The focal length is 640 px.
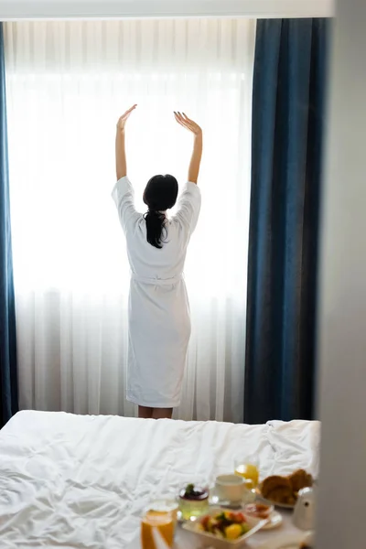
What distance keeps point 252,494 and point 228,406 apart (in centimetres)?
198

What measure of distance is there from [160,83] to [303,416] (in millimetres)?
2077

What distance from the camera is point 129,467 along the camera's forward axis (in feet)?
6.96

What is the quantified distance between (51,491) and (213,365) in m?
1.91

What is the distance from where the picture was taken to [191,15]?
133 inches

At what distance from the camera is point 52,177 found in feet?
12.2

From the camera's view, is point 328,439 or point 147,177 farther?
point 147,177

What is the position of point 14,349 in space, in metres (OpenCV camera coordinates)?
(-1.02, 0.46, 3.86)

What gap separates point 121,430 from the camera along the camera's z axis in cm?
246

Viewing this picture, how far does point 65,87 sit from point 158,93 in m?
0.54

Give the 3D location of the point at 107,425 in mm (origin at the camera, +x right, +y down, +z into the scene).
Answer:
(-297, 592, 2514)

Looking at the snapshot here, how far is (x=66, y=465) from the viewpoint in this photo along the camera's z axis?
214 centimetres

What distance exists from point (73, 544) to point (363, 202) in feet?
5.10

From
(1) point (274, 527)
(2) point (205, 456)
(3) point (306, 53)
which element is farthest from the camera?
(3) point (306, 53)

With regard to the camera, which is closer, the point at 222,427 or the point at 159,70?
the point at 222,427

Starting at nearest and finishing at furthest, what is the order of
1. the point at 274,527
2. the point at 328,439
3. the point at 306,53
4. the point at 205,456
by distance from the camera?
the point at 328,439 → the point at 274,527 → the point at 205,456 → the point at 306,53

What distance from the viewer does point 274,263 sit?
144 inches

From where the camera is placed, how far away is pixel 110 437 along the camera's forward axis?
7.82 ft

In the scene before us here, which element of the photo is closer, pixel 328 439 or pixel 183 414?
pixel 328 439

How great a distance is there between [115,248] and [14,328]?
2.64 feet

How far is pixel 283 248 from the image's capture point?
364cm

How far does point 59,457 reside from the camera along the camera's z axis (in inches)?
87.1

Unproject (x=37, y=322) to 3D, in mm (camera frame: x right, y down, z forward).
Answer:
(-868, 286, 3799)
